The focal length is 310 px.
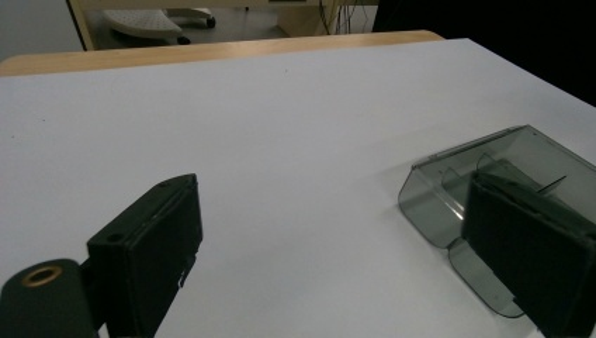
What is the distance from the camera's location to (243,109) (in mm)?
352

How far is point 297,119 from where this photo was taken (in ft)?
1.158

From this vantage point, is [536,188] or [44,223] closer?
[44,223]

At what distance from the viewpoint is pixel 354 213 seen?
0.875ft

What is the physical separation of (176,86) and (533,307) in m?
0.378

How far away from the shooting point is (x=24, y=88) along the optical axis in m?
0.321

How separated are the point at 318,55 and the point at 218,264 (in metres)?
0.374

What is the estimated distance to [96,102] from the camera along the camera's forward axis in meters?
0.322

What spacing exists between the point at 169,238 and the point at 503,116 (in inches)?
19.70

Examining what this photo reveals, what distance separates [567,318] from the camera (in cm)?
6.1

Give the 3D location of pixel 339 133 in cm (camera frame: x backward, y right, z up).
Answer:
(-34.7, 4.7, 4.1)

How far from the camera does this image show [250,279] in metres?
0.211

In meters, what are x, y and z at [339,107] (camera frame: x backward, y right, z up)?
(-0.385, 0.052, 0.077)

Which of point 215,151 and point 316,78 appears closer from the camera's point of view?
point 215,151

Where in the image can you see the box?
(464, 183)

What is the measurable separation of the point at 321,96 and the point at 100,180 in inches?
10.36

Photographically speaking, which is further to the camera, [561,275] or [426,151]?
[426,151]

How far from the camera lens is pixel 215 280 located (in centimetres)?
20.7
